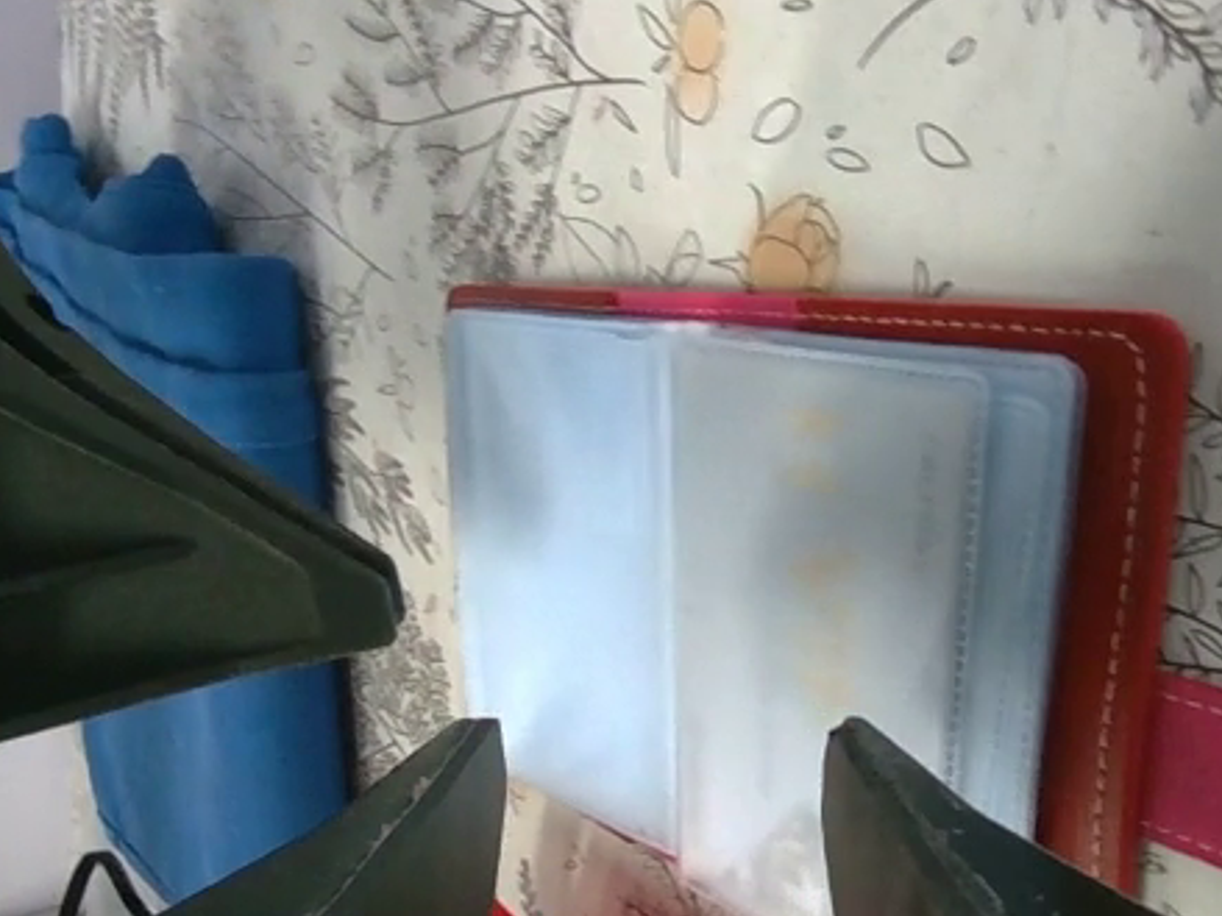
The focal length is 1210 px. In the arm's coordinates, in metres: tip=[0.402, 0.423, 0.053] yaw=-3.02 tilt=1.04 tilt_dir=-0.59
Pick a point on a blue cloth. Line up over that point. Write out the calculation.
Blue cloth: at (215, 764)
Going straight down, the gripper lands at: (856, 677)
Gap right in the image: about -0.226 m
Gap up in the image: about -0.084 m
Image right, in the arm's axes = (cos(yaw), sin(yaw)) = (cos(-3.02), sin(-3.02)) = (-0.993, -0.121)
Image up, in the arm's axes = (-sin(yaw), cos(yaw)) = (0.121, -0.993)
Move = gap right * image right + gap up * image up = -0.226 * (-0.993, -0.121) + (-0.084) * (0.121, -0.993) = (0.214, 0.111) m
New position = tip + move = (0.402, 0.423) + (0.214, 0.111) = (0.616, 0.534) m
Distance to move = sqrt(0.214^2 + 0.111^2) = 0.241 m
Lined up before the move (within 0.02 m)? 0.241 >= 0.02, so no
